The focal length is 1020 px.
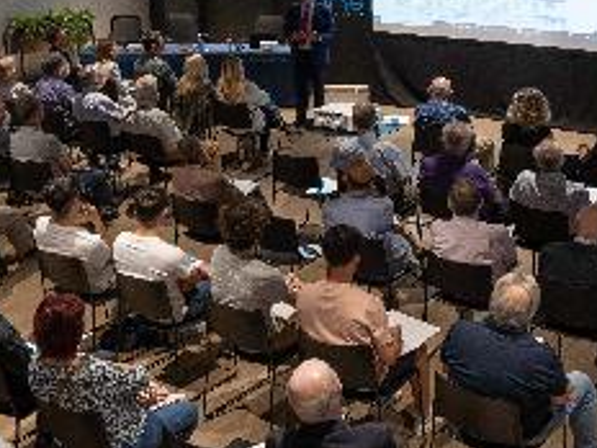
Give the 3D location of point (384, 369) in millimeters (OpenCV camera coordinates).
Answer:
(412, 689, 4924)

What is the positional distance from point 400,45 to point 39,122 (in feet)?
21.0

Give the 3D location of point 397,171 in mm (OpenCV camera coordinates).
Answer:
(737, -399, 7574)

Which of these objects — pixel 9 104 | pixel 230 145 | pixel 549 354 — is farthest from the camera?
pixel 230 145

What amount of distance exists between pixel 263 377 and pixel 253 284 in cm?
117

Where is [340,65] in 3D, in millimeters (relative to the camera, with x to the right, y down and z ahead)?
(591, -2215, 14095)

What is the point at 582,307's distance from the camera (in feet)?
17.8

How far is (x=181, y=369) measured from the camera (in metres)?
6.37

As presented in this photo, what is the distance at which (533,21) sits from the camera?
39.3 feet

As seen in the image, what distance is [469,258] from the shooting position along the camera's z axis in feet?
19.1

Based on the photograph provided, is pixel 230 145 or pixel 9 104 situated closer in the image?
pixel 9 104

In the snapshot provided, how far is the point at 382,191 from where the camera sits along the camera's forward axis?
23.2ft

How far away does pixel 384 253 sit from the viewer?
6.20m

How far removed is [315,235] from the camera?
720 cm

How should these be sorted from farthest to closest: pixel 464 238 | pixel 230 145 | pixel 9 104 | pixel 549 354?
pixel 230 145 → pixel 9 104 → pixel 464 238 → pixel 549 354

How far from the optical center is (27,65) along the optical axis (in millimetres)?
14417

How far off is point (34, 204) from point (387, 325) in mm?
5185

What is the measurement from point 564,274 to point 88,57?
28.0 ft

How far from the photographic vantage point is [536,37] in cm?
1200

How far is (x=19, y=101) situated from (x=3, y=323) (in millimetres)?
3622

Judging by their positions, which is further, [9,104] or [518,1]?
[518,1]

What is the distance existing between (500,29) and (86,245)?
304 inches

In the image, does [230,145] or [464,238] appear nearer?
[464,238]
